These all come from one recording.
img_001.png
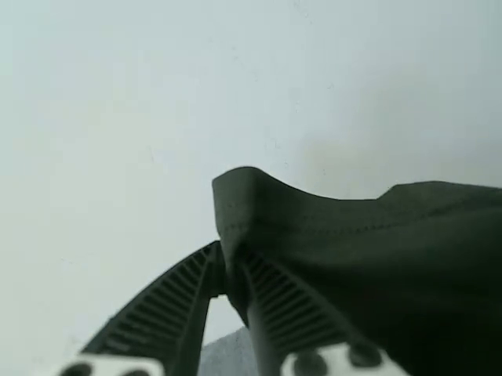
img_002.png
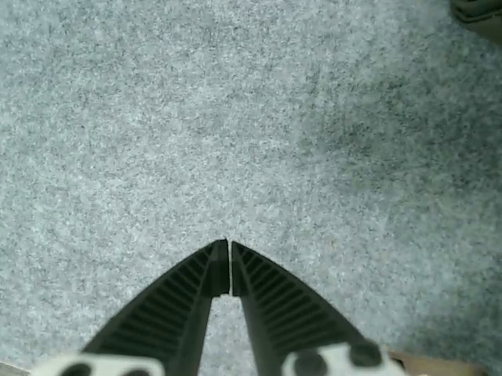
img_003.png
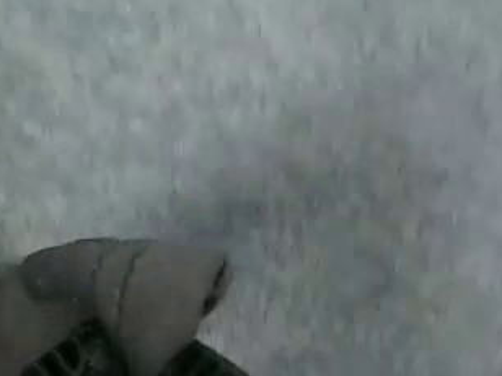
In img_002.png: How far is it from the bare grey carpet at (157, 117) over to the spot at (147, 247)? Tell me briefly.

approx 77 millimeters

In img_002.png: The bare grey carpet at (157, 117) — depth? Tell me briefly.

About 191 millimeters from the camera.

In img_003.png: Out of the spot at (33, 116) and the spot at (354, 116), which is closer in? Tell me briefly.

Going with the spot at (33, 116).

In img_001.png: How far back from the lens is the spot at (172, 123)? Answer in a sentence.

I'd estimate 333 millimeters.

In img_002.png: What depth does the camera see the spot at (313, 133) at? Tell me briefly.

Roughly 185 millimeters.

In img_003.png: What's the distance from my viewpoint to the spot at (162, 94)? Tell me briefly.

326 millimeters.

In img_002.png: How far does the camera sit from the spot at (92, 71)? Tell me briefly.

Close to 189 millimeters.

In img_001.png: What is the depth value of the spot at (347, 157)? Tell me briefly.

Maybe 307 millimeters.

